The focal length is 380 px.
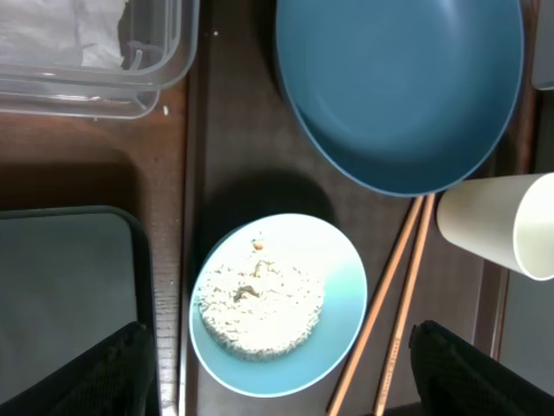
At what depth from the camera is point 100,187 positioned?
0.769 ft

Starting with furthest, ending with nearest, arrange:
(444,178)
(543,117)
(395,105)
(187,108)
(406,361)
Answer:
(543,117) > (395,105) > (444,178) > (187,108) > (406,361)

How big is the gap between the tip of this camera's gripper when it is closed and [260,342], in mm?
186

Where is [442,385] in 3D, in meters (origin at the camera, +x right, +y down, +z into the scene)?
(0.028, 0.030, 0.063)

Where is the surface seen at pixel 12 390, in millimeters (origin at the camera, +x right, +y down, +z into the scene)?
(-162, 111, 227)

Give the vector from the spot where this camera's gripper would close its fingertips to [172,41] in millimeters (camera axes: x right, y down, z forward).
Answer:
(-40, -98, 48)

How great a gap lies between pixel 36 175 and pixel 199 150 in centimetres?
9.7

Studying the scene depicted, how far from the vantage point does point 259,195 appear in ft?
0.884

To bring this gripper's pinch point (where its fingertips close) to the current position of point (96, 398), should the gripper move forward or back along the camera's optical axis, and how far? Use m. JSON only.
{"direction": "back", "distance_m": 0.036}

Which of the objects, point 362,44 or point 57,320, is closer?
point 57,320

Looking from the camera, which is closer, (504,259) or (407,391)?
(407,391)

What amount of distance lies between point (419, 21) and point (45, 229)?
31.1cm

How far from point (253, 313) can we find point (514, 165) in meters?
0.285

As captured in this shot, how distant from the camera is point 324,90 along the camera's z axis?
10.90 inches

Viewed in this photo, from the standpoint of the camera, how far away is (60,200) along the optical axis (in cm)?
22.7

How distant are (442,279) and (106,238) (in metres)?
0.285

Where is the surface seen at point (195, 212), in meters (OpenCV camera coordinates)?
(-0.055, 0.003, 0.255)

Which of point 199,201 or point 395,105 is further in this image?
point 395,105

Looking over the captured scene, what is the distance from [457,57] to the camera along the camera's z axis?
305 mm

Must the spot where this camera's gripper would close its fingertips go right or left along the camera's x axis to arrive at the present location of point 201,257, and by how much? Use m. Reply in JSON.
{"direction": "left", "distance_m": 0.052}

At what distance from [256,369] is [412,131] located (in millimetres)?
218

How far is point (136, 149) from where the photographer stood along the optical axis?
239 mm

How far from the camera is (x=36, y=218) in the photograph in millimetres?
221

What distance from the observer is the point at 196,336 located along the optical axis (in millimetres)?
227

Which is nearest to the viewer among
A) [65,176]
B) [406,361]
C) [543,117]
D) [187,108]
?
[406,361]

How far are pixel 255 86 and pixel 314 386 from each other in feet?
0.788

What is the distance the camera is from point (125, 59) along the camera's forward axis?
21.8 centimetres
